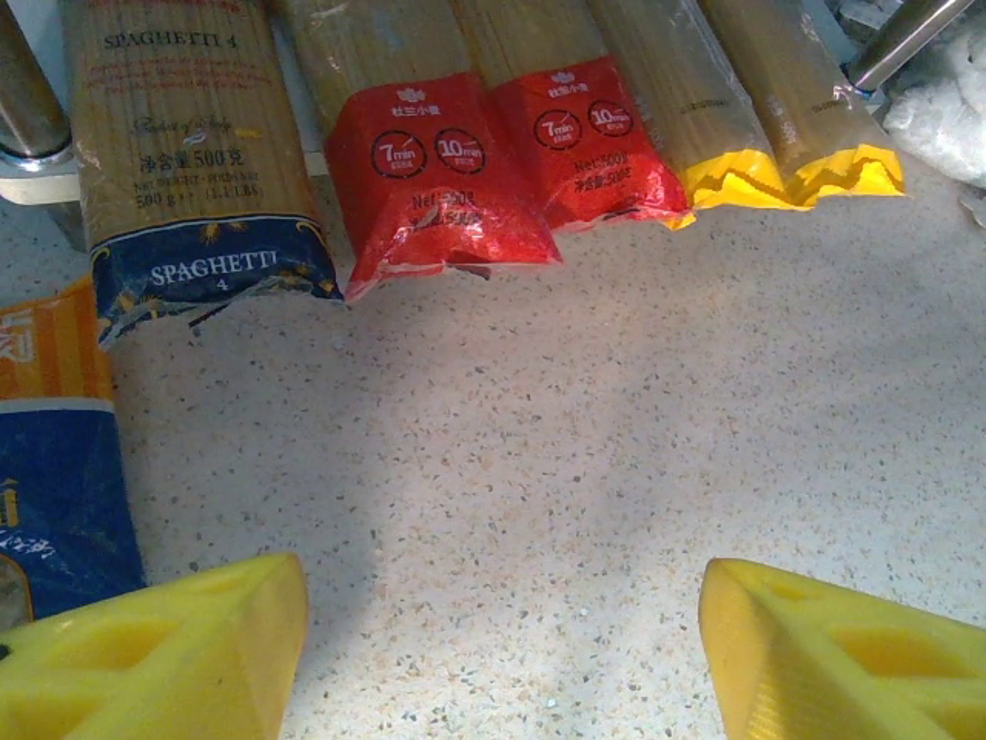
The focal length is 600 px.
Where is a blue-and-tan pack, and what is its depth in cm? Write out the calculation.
Location: (194, 154)
Endpoints: (80, 173), (296, 130)
Span in the image = √((296 - 80)² + (173 - 130)²) = 220 px
True span ≈ 7.6 cm
Depth = focal length · true span / span in the image = 600 · 7.6 / 220 = 20.7 cm
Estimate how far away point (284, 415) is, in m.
0.275
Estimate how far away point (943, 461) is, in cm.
37.8
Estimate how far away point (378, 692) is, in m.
0.244
